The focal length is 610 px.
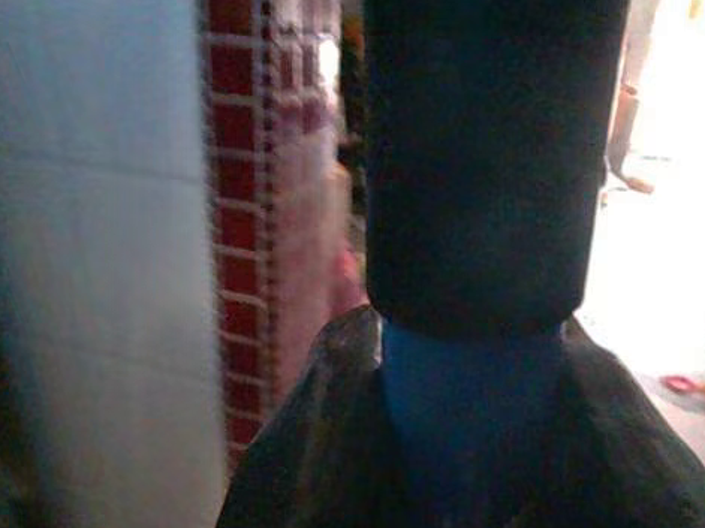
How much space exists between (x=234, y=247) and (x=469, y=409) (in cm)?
53.9

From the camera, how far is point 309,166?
617 mm

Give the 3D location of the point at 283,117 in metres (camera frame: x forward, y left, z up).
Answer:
(0.542, 0.059, 0.127)

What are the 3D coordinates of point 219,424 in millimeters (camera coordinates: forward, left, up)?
(699, 151, -183)

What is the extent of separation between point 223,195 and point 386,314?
0.528 metres

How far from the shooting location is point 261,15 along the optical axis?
19.58 inches

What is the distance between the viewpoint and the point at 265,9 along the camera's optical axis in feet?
1.626

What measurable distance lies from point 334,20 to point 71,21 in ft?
0.800

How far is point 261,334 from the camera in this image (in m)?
0.611

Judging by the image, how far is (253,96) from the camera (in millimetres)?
523

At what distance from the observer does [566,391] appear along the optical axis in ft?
0.228

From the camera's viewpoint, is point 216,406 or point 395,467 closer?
point 395,467

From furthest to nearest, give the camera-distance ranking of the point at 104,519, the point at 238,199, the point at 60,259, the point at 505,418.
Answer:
the point at 104,519, the point at 60,259, the point at 238,199, the point at 505,418

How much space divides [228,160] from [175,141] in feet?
0.201

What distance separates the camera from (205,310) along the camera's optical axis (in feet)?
2.108

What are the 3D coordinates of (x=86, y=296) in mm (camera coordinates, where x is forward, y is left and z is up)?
(709, 300, -38)

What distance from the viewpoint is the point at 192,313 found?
2.136 ft

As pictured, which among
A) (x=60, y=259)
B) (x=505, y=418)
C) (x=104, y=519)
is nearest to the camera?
(x=505, y=418)

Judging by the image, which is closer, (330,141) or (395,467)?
(395,467)

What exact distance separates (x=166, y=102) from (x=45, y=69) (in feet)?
0.461

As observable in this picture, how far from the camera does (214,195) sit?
1.901 feet

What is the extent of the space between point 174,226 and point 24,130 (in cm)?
19.0
